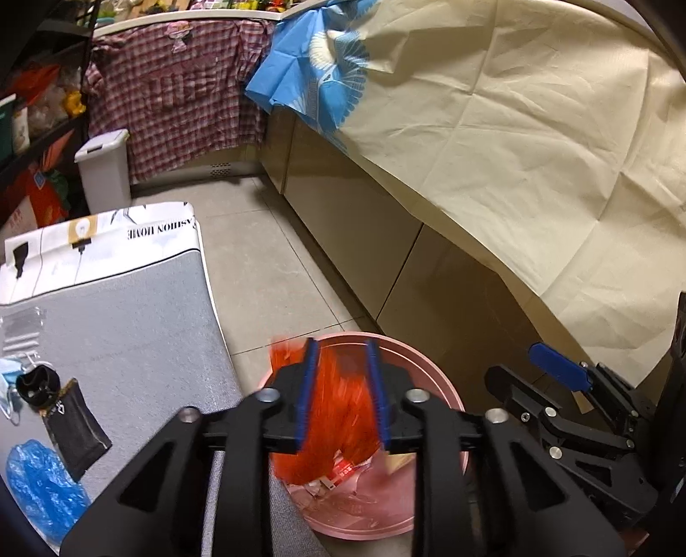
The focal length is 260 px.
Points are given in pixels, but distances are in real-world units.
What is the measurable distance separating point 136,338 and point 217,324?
0.307 feet

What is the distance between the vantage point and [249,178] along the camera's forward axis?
1177 mm

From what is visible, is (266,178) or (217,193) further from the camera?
(266,178)

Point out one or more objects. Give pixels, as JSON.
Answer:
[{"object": "orange bag", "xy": [335, 411]}]

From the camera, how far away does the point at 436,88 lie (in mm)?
269

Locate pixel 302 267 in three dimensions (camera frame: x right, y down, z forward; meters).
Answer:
(-0.126, -0.038, 0.817)

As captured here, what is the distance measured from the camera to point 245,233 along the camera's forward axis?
87.3cm

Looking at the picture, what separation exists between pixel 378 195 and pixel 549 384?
0.438 metres

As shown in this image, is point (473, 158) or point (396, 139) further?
point (396, 139)

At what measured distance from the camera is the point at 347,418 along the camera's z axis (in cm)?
12.0

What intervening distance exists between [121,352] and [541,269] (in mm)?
404

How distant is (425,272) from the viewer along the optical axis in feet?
1.392

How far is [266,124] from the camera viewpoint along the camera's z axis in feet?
3.109

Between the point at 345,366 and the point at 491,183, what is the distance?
295mm

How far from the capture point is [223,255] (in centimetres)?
77.7

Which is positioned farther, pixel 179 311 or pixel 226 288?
pixel 226 288

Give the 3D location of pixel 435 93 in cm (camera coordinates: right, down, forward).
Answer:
(12.3, -24.7, 27.2)

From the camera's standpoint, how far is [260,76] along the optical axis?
1.990 feet
